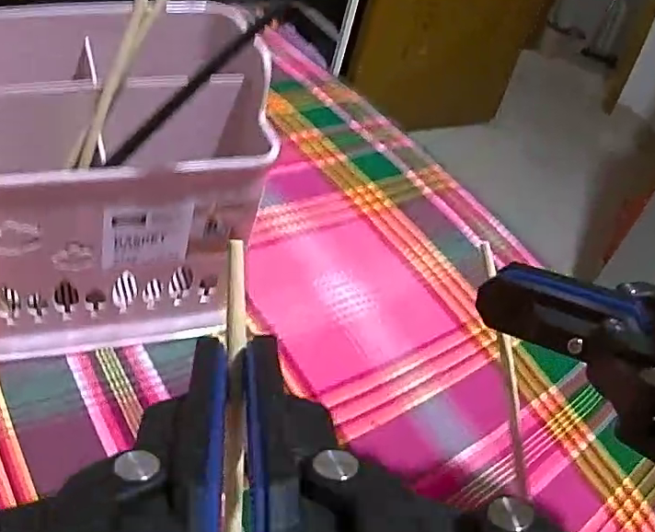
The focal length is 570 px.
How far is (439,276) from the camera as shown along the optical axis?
1.226ft

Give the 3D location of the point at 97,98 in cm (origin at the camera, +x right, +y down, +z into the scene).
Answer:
(-9.7, -7.0, 21.9)

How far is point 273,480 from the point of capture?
81 millimetres

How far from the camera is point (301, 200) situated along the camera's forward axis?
1.284ft

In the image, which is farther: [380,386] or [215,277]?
[380,386]

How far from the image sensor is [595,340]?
5.91 inches

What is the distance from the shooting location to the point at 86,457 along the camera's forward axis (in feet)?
0.738

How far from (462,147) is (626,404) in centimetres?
195.3

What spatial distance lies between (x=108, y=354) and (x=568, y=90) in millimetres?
3124

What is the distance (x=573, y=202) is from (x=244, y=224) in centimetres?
195.8

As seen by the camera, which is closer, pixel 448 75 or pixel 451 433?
pixel 451 433

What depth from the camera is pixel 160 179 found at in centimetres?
21.0

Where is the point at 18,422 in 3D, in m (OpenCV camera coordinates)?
(-0.136, 0.075, 0.223)

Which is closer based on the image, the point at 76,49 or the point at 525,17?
the point at 76,49

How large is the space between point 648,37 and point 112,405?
3169 mm

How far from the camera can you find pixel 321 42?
1.490 m

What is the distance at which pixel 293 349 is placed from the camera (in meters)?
0.302

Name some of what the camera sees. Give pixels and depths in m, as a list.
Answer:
- basket (94,219): 0.211 m
